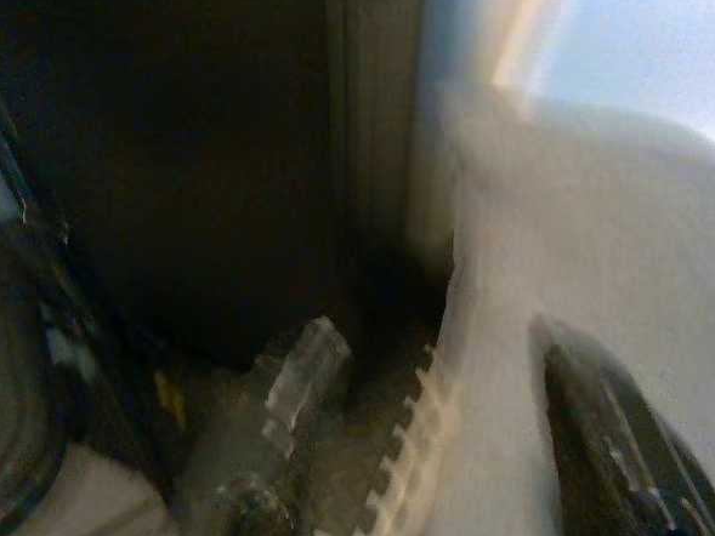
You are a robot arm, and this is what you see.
**Hey, which is nearer the camera, the surface at <616, 198> or the surface at <703, 274>?
(1) the surface at <703, 274> (2) the surface at <616, 198>**
1

**how far is it the surface at <647, 462> to the surface at <373, 35>
(1) 42 cm (2) 71 cm**
1

**If I'm looking through this camera, how far away is the surface at <549, 218>?
(1) 37 cm (2) 26 cm**
2

**Tell me the distance from the camera to the surface at <266, 462>.
(1) 7 cm (2) 4 cm**
1

**i need the depth for the surface at <647, 462>
(1) 3 cm (2) 4 cm (3) 7 cm**
3

**From where this photo was taken, how far away is the surface at <300, 35>?
(1) 19 cm (2) 39 cm (3) 165 cm (4) 80 cm**
2

